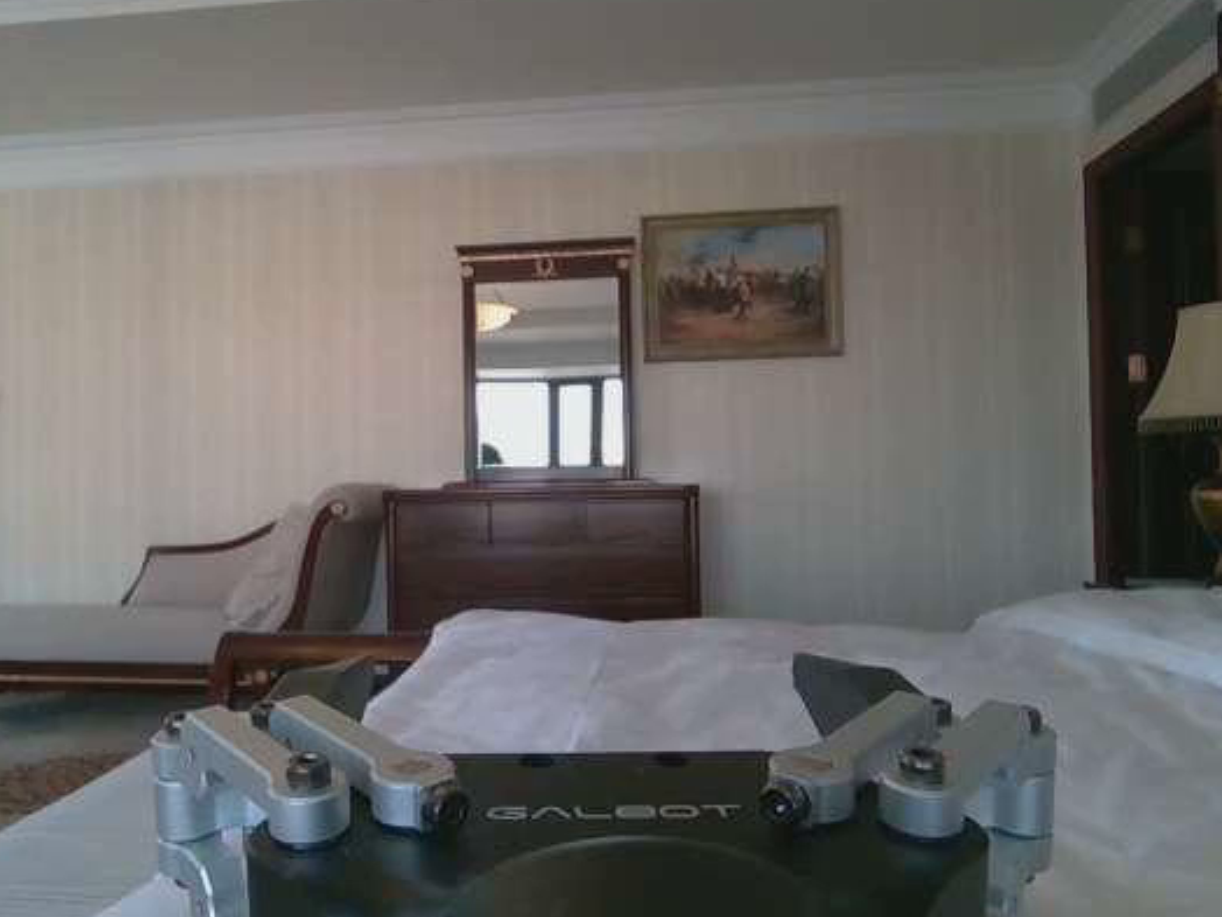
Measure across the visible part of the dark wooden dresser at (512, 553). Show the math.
Physical span ≈ 112.9 cm
Edge pixels: (388, 559), (698, 546)
Span in the image = sqrt((698 - 388)^2 + (559 - 546)^2) = 310 px
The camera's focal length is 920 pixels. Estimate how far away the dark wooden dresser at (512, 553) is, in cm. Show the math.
Depth = focal length * physical span / span in the image = 920 * 112.9 / 310 = 335.1 cm
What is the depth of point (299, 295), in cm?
393.5
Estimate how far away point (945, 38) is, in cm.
330.8
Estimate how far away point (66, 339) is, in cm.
404.3
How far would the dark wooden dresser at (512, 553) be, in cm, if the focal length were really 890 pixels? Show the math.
Depth = focal length * physical span / span in the image = 890 * 112.9 / 310 = 324.1 cm
